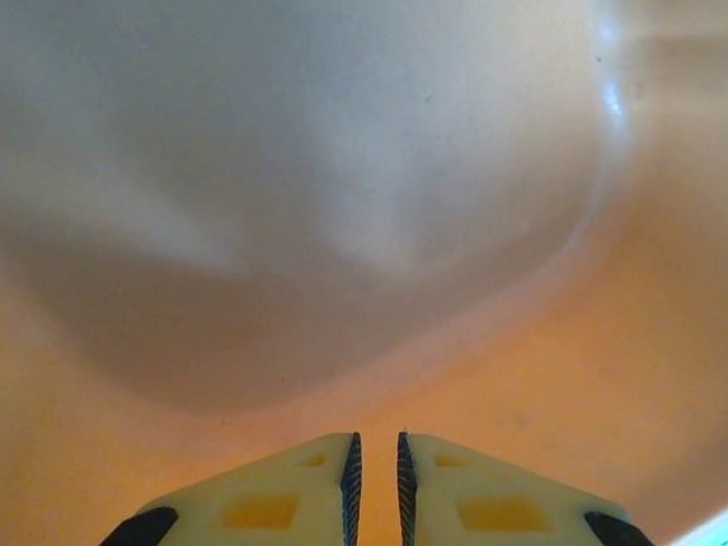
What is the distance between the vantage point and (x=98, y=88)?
85mm

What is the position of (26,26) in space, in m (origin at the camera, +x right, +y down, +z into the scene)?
(-0.054, -0.040, 0.080)

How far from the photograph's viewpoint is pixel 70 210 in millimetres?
92

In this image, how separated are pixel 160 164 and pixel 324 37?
0.127ft

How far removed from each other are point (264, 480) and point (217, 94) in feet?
0.219

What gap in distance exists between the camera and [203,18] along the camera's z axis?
85mm

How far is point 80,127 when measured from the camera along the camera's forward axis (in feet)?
0.286

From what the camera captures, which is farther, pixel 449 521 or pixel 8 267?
pixel 8 267

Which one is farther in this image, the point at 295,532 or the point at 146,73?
the point at 146,73

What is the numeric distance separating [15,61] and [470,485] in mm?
96

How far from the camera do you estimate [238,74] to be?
9.0cm

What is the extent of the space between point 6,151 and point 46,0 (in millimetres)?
25

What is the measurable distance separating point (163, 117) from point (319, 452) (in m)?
0.065

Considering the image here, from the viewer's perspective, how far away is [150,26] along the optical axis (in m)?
0.084

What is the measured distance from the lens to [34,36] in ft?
0.263

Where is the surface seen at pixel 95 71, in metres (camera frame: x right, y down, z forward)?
(-0.046, -0.034, 0.084)

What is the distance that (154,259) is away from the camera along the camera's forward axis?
0.342 feet

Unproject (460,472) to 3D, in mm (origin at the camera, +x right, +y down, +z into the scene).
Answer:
(14, 29, 71)

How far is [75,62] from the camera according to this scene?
0.083 m

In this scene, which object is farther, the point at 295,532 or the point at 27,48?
the point at 27,48
